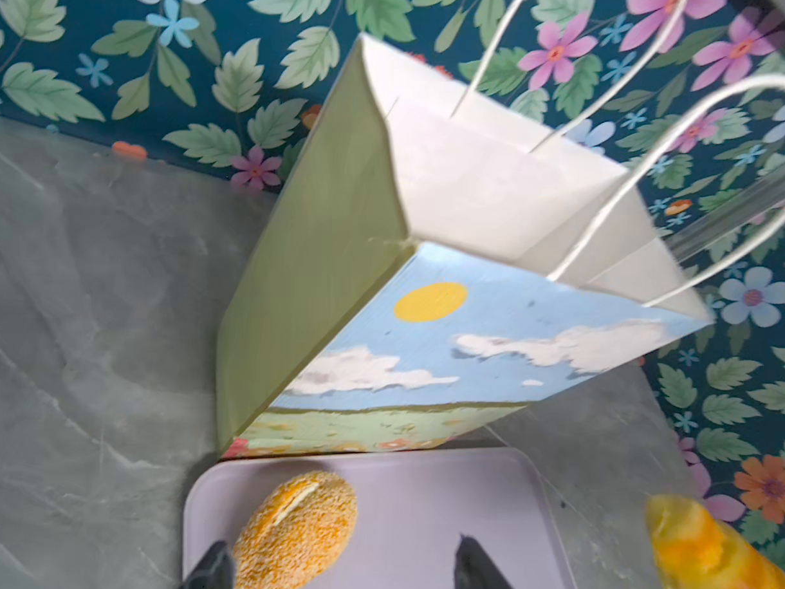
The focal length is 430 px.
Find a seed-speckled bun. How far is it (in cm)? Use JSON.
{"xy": [293, 539], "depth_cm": 28.9}
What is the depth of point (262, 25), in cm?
38.1
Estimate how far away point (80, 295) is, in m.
0.350
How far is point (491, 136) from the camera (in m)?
0.246
